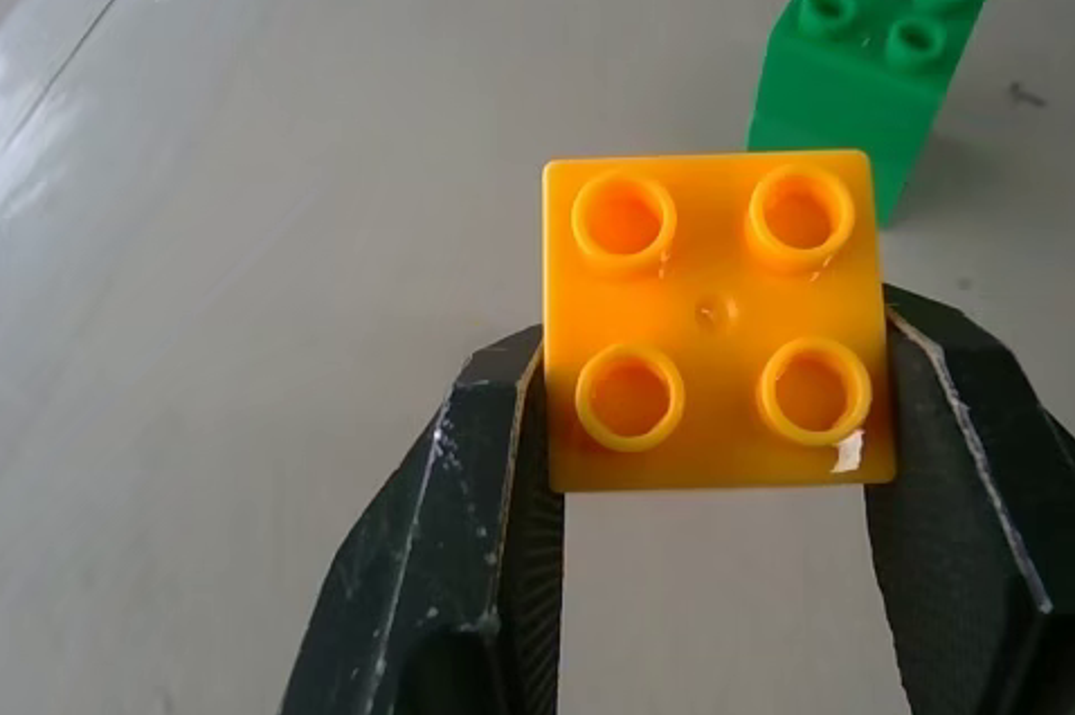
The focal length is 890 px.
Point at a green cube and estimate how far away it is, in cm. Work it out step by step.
Pixel: (871, 37)
Endpoints: (772, 31), (938, 102)
Size in the image = √((938 - 772)² + (102 - 31)²) = 181 px
Real size ≈ 3.1 cm
Depth = focal length × real size / size in the image = 890 × 3.1 / 181 = 15.2 cm
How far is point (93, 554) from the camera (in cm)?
14.2
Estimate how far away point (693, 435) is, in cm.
8.5
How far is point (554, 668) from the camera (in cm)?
8.2
